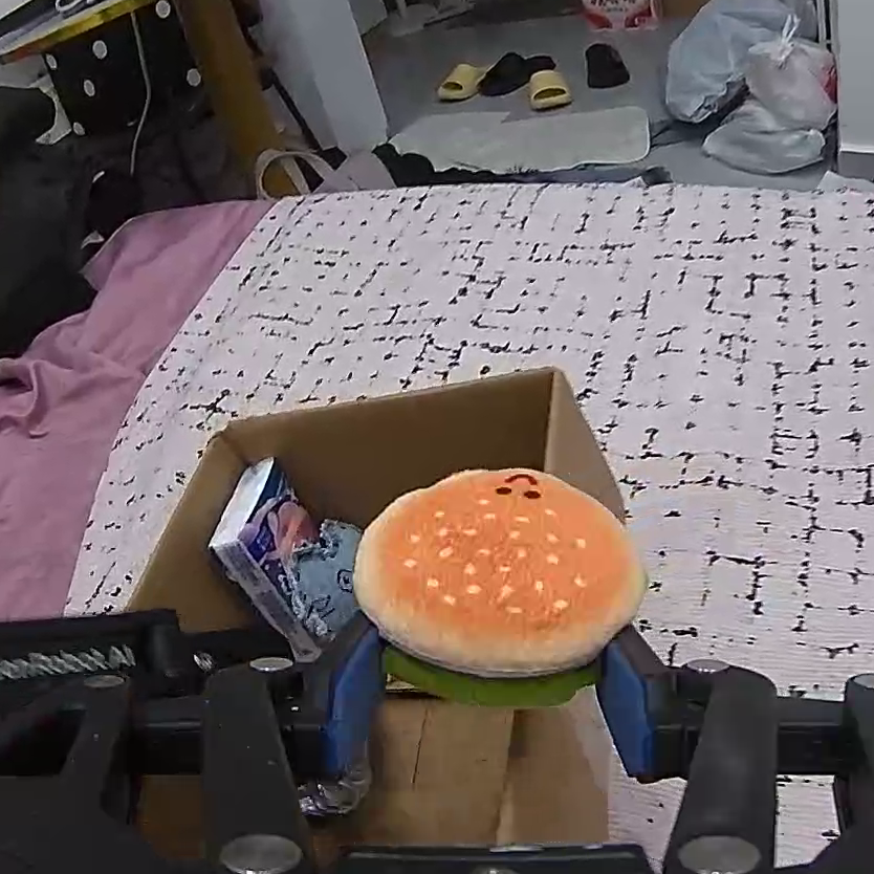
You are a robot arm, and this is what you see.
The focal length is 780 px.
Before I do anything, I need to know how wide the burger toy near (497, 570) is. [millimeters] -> 46 mm, roughly.
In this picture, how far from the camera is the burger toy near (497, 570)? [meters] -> It's 0.119 m away.
